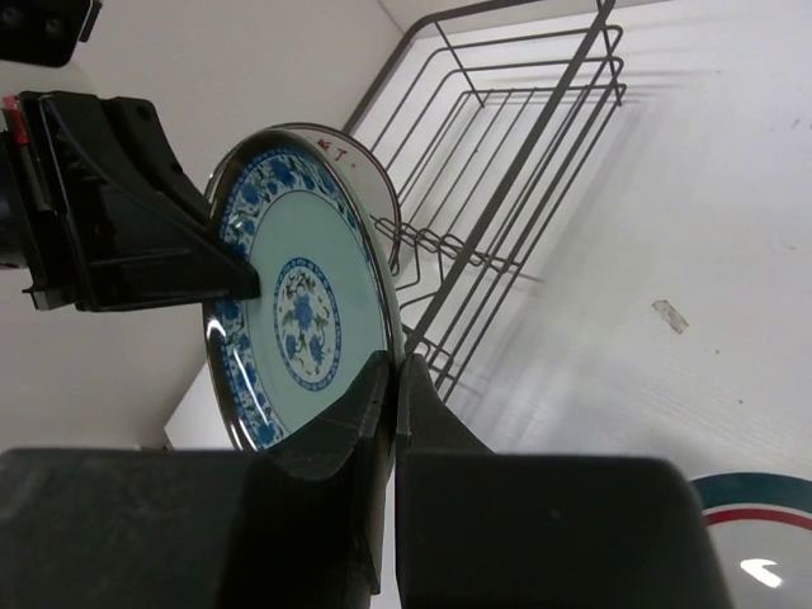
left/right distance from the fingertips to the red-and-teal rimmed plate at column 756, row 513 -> 18.5 centimeters to the right.
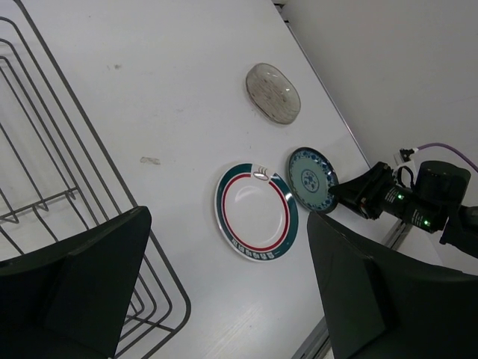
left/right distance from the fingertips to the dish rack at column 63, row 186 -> 22.0 centimeters to the left.
